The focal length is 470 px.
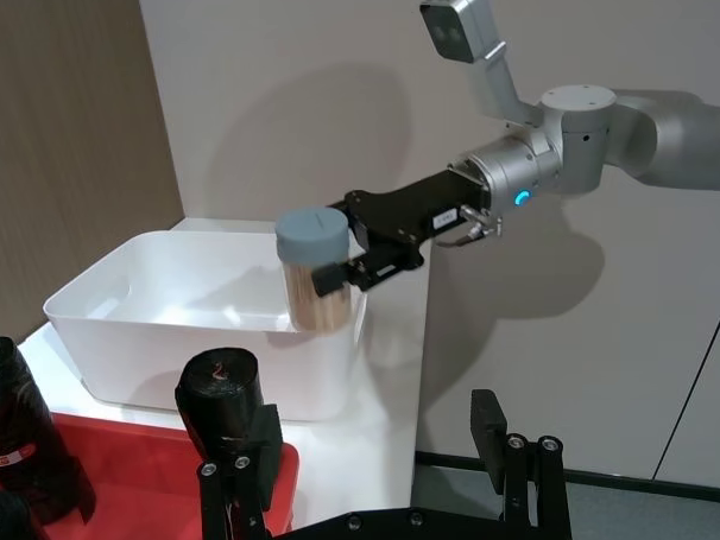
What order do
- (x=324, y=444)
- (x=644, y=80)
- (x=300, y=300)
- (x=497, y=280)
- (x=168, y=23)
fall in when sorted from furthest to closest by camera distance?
(x=497, y=280) → (x=168, y=23) → (x=644, y=80) → (x=324, y=444) → (x=300, y=300)

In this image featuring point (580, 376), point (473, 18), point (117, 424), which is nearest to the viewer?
point (473, 18)

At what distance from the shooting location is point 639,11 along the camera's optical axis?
0.653 metres

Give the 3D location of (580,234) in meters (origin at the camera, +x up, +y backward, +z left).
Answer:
(0.062, -0.813, -0.383)

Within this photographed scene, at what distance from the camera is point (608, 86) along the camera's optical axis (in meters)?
0.706

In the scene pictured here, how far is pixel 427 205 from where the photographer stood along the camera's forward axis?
1.113 feet

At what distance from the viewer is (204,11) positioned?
2.410 ft

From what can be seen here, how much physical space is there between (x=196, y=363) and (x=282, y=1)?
0.640 metres

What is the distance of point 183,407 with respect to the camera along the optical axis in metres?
0.257

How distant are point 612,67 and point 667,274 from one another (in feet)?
1.238

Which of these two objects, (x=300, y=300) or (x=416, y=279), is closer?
(x=300, y=300)

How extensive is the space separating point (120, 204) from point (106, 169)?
61mm

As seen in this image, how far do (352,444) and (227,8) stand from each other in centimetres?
67.7

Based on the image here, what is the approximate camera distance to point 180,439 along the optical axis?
0.354 meters

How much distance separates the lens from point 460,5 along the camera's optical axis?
277 millimetres

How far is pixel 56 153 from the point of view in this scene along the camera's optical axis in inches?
24.08

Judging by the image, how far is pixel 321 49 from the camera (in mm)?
737

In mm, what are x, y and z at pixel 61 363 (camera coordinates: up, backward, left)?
(-109, -540, 348)

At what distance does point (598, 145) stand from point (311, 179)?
1.817 feet

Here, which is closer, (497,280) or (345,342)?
(345,342)

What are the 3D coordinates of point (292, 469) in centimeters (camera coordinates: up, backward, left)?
(-13.3, -31.3, 4.5)

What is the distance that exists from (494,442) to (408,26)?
696 mm

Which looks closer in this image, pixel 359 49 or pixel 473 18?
pixel 473 18
